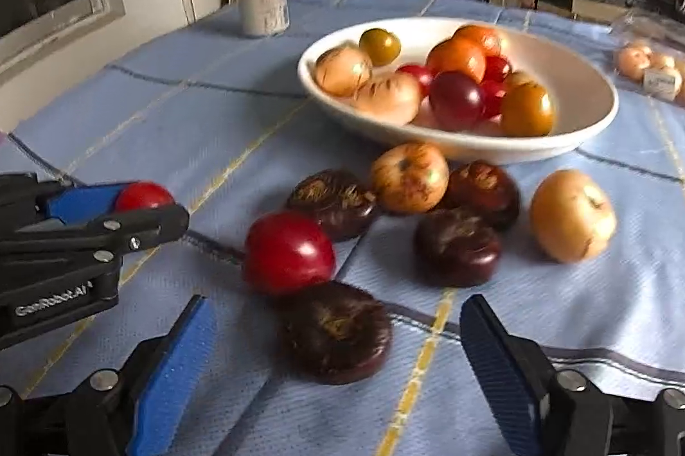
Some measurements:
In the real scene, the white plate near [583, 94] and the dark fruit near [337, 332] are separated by 27.7 centimeters, point to point.
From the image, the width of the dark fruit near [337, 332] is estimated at 4.2 centimeters.
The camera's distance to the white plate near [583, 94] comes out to 27.2 centimeters.
